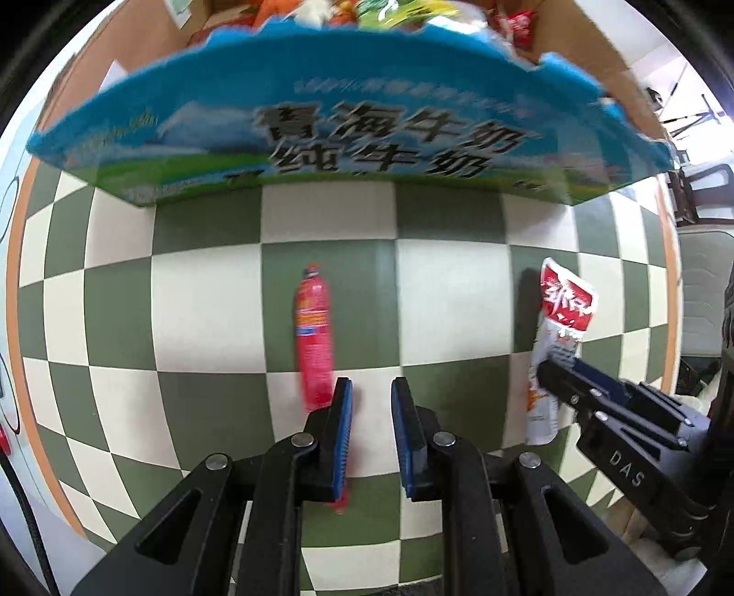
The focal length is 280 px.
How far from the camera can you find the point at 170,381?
14.8 centimetres

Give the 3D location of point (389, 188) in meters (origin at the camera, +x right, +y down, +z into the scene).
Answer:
(0.011, -0.075, 0.165)

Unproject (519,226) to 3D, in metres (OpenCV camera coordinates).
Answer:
(0.109, -0.061, 0.182)

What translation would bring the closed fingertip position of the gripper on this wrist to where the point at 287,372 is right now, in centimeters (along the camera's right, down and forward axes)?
(-5.0, 0.4, 3.0)

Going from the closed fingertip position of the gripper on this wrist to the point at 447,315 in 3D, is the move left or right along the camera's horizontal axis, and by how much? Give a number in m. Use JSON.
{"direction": "right", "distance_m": 0.048}

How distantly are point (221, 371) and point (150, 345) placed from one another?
0.192ft

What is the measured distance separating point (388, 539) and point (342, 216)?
0.250 metres

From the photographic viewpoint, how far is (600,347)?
0.199 m

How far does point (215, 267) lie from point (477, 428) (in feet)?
0.678

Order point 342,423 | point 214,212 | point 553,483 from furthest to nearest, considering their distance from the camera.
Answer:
point 214,212, point 342,423, point 553,483

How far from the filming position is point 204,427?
0.152m

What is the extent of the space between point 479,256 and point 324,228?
10.2cm

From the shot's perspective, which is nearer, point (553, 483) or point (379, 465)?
point (553, 483)

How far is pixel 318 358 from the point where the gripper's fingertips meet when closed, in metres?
0.036

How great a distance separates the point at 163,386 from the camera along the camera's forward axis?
0.147m

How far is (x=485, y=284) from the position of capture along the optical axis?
0.585ft

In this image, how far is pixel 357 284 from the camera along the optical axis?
0.165 metres

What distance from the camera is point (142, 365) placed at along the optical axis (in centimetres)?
14.4

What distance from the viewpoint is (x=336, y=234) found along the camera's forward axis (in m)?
0.162

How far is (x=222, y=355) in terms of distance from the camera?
0.507ft

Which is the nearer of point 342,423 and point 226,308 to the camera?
point 342,423

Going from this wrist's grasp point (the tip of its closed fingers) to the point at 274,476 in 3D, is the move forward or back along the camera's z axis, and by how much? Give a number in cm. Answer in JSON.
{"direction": "back", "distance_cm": 7.4}

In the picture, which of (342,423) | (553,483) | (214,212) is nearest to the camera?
(553,483)

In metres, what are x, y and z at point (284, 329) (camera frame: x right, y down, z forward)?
(-0.051, 0.012, 0.159)

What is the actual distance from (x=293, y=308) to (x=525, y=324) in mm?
160

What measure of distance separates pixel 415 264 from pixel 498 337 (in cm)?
7.8

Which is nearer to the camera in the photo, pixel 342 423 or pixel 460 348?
pixel 342 423
